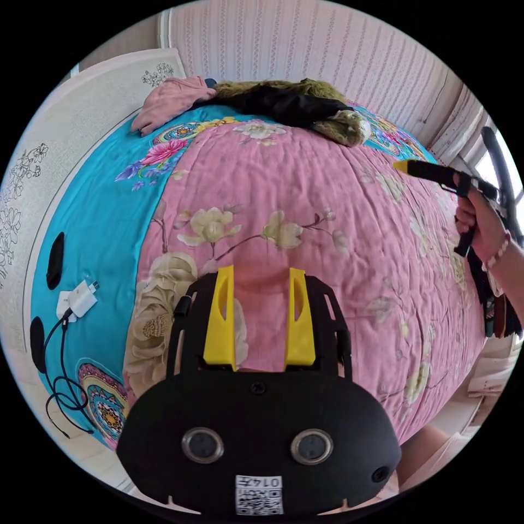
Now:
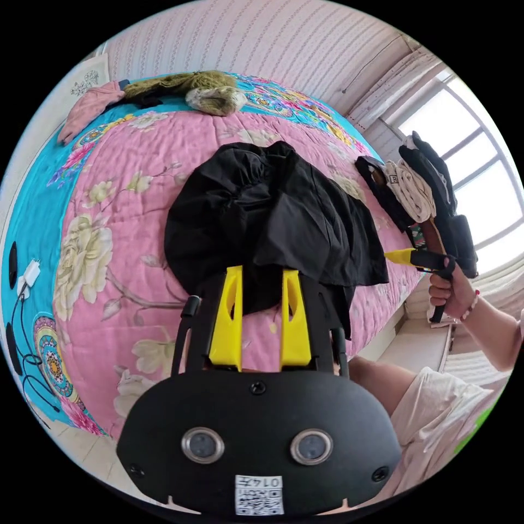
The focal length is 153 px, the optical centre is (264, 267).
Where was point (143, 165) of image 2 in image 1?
[283, 201]
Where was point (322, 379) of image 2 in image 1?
on the gripper
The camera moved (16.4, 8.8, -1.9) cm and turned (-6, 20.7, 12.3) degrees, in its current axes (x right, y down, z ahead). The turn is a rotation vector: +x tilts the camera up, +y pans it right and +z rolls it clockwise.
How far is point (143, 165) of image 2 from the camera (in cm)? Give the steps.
In image 1: (283, 201)
Lens distortion: too large to triangulate
Estimated depth ≈ 19.8 cm
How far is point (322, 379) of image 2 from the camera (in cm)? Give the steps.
In image 1: it moves with the camera, so can't triangulate
Estimated depth ≈ 4.8 cm
